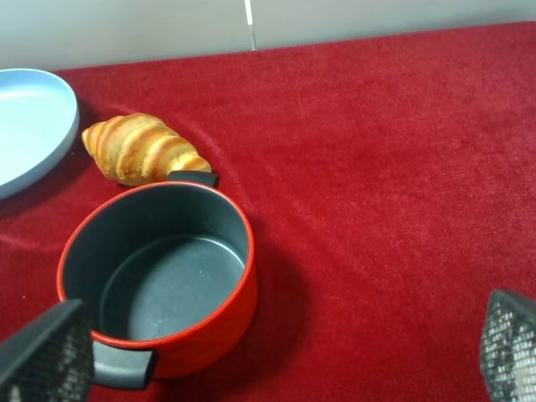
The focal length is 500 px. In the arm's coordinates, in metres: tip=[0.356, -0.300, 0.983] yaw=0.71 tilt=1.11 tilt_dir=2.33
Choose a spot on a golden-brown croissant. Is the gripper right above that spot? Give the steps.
Golden-brown croissant: pixel (143, 150)
Spot straight below the gripper: below the image
Offset right in the image ≈ -0.123 m
Offset up in the image ≈ 0.253 m
Image right, in the arm's axes = (cos(yaw), sin(yaw)) = (cos(0.71), sin(0.71)) = (0.758, 0.652)
Image up, in the arm's axes = (-sin(yaw), cos(yaw)) = (-0.652, 0.758)
Move = offset right × image right + offset up × image up = -0.123 × (0.758, 0.652) + 0.253 × (-0.652, 0.758) = (-0.258, 0.112) m
Goal = tip + move = (0.356, -0.300) + (-0.258, 0.112) = (0.098, -0.188) m
Distance to move = √((-0.258)² + 0.112²) = 0.281 m
Lined up (within 0.02 m)? 0.281 ≥ 0.02, so no
